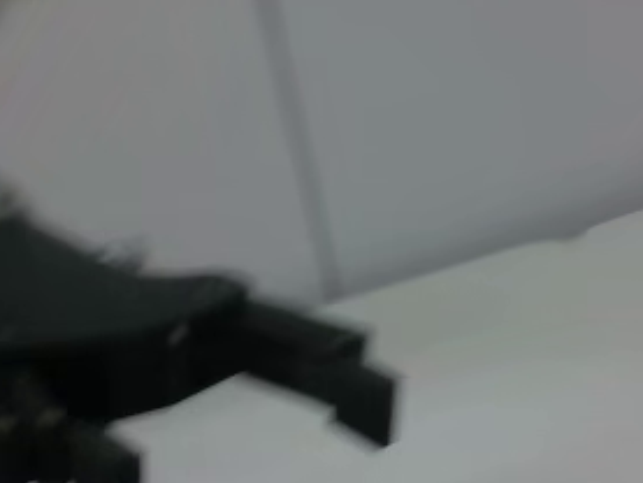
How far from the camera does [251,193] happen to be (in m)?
0.885

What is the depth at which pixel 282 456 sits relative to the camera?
2.258ft

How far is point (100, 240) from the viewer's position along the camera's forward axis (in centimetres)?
86.6

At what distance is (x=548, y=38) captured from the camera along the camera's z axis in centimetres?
91.5

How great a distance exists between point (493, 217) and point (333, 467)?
318mm

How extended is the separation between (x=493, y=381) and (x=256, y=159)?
240mm

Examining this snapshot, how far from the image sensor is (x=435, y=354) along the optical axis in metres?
0.772

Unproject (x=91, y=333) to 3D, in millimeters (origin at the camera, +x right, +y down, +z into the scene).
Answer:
(-69, 28, 421)

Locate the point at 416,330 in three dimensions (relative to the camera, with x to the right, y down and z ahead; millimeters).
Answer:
(55, 52, 814)

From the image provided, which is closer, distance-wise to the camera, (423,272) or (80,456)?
(80,456)

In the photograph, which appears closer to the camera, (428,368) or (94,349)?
(94,349)

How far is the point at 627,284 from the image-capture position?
2.658ft

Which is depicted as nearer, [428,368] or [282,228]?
[428,368]

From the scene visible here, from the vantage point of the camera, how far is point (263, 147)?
0.879 meters

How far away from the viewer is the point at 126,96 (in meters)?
0.847

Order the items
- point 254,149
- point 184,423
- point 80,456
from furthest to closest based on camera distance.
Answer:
point 254,149, point 184,423, point 80,456

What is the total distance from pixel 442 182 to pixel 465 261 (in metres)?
0.056

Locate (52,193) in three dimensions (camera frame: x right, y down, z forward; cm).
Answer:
(-16.3, -2.9, 85.1)

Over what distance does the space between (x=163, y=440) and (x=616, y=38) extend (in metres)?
0.411

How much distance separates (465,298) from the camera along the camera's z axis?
2.782 feet

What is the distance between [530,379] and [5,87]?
351 millimetres

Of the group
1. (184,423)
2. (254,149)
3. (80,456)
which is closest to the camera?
(80,456)

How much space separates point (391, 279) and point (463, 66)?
0.479 feet
